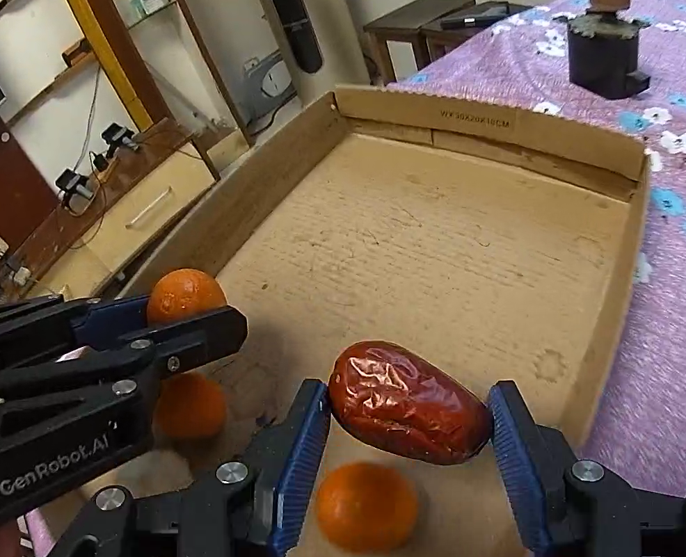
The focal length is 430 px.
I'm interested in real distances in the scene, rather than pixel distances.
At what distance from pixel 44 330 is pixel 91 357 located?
56 mm

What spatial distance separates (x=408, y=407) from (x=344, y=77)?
1.961 metres

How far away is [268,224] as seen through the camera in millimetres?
256

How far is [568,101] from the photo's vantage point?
25.3 cm

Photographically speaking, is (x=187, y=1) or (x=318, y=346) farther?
(x=187, y=1)

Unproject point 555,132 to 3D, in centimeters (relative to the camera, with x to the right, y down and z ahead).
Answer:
(10.8, -7.7, 19.4)

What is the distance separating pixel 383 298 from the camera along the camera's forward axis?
0.198 meters

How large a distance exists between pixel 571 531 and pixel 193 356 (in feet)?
0.400

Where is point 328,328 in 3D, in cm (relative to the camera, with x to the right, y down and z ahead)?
(-0.7, 2.3, 19.6)

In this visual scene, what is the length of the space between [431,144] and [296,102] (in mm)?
2078

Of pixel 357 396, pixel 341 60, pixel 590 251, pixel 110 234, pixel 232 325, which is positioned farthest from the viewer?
pixel 341 60

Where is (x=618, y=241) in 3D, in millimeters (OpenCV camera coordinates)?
(134, -19, 178)

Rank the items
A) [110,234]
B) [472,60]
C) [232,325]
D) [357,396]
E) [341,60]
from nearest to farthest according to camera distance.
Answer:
[357,396], [232,325], [472,60], [110,234], [341,60]

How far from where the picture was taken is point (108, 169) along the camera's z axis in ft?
5.253

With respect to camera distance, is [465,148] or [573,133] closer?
[573,133]

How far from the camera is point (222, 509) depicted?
0.069 meters

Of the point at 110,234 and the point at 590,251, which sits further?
the point at 110,234

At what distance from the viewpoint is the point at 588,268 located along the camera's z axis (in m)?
0.175

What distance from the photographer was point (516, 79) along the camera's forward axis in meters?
0.274

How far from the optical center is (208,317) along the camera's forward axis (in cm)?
15.0

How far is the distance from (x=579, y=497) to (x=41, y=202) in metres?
2.111

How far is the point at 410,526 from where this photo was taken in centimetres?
12.2

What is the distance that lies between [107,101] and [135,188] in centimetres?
52.8
